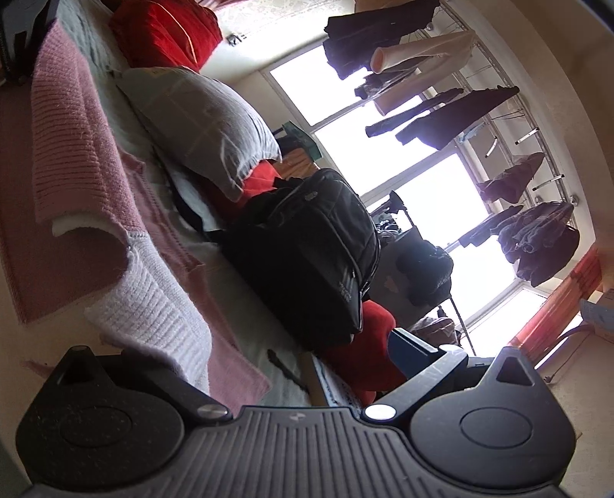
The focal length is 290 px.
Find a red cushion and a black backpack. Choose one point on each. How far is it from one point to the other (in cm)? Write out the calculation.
Red cushion: pixel (167, 33), depth ≈ 67.4 cm
Black backpack: pixel (303, 243), depth ≈ 50.1 cm
Offset across the image ≈ 89.6 cm
Depth offset = 67.4 - 50.1 = 17.3 cm
Total distance = √(offset across the image² + depth offset²) = √(89.6² + 17.3²) = 91.3 cm
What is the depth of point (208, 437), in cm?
4.9
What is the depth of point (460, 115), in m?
1.263
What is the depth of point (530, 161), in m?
1.264
